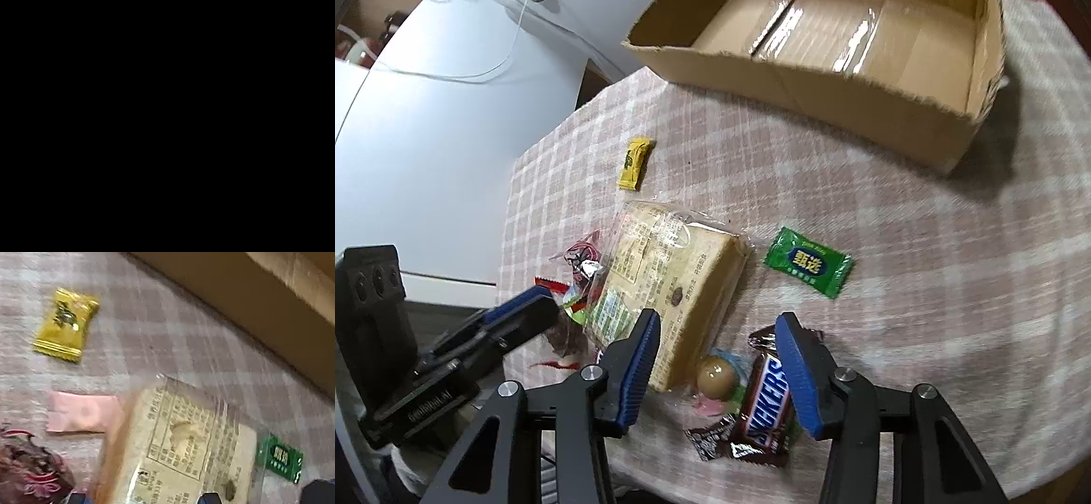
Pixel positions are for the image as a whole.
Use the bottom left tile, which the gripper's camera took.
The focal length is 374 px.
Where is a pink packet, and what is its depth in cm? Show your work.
Position in the image: (84, 413)
Edges: (83, 433), (85, 395)
Apparent size = √((85 - 83)² + (433 - 395)²) = 38 px
Actual size ≈ 2.2 cm
Depth = focal length × actual size / apparent size = 374 × 2.2 / 38 = 21.7 cm
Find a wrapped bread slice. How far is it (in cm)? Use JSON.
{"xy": [171, 483], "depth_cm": 17.7}
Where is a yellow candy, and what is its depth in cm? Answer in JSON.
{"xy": [66, 325], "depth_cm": 21.2}
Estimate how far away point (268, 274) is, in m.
0.22
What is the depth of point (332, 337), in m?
0.24
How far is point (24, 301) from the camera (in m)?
0.21
